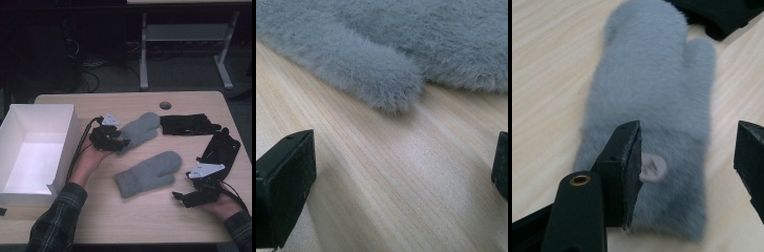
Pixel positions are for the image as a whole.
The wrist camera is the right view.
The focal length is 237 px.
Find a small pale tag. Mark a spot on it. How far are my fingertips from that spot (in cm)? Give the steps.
Where the fingertips would meet: pixel (688, 140), depth: about 11.4 cm
Small pale tag: pixel (653, 168), depth: about 13.8 cm
Ahead = object depth - fingertip depth = 13.8 - 11.4 = 2.4 cm
Right of the fingertips: about -1.8 cm
Down from the fingertips: about 1.8 cm
Total distance = sqrt(ahead^2 + right^2 + down^2) = sqrt(2.4^2 + (-1.8)^2 + 1.8^2) = 3.5 cm
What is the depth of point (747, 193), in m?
0.160
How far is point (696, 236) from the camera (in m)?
0.132
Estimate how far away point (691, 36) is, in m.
0.243
